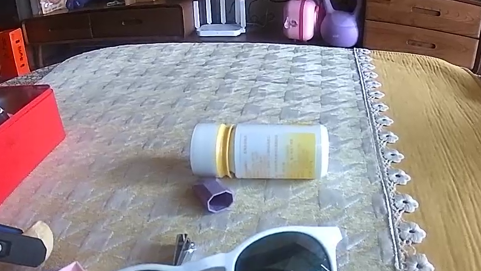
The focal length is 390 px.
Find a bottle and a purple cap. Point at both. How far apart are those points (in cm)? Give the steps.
Bottle: pixel (243, 152), depth ≈ 30.1 cm
Purple cap: pixel (214, 196), depth ≈ 28.6 cm
Gap in the image plane ≈ 4.0 cm
Depth gap = 30.1 - 28.6 = 1.5 cm
Distance = √(gap in the image plane² + depth gap²) = √(4.0² + 1.5²) = 4.3 cm
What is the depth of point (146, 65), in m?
0.55
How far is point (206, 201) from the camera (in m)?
0.29
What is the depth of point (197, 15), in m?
1.76
